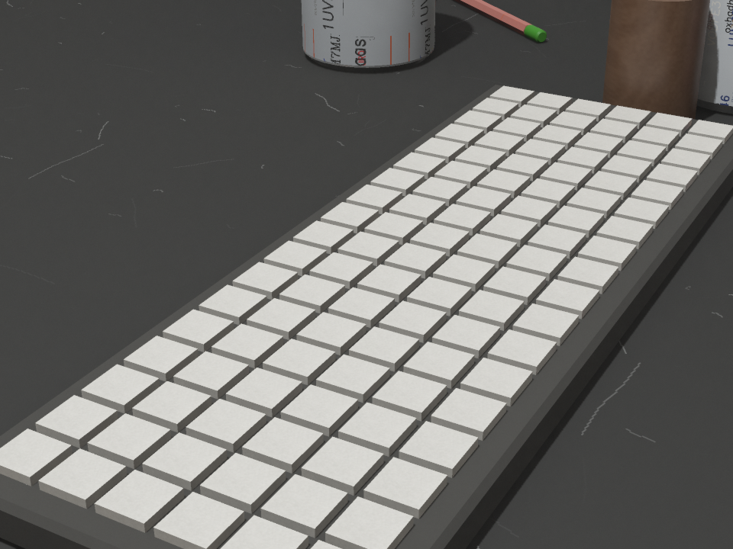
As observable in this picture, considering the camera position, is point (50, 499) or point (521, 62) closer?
point (50, 499)

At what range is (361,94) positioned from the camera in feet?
2.043

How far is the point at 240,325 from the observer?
0.384 m

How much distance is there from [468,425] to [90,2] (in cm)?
53.6

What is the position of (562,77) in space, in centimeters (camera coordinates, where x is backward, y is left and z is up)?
(-64.3, -10.4, 10.5)

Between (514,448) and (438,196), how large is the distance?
0.521 ft

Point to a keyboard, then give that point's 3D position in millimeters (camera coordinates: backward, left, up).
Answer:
(380, 345), at (-373, -4, -22)

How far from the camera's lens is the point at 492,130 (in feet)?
1.769

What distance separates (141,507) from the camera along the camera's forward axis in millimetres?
305

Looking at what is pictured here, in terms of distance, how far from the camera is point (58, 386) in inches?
15.13

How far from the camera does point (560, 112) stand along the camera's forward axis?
0.556 m

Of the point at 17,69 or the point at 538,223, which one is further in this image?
the point at 17,69

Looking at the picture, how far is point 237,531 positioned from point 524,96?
0.327 metres

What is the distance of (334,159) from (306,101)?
0.258 feet

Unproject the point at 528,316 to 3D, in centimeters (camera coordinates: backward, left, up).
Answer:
(-38.8, -5.2, -1.3)

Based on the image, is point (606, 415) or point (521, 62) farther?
point (521, 62)

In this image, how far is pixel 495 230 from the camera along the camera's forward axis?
443 millimetres

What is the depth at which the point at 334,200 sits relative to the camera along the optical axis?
47.4 centimetres
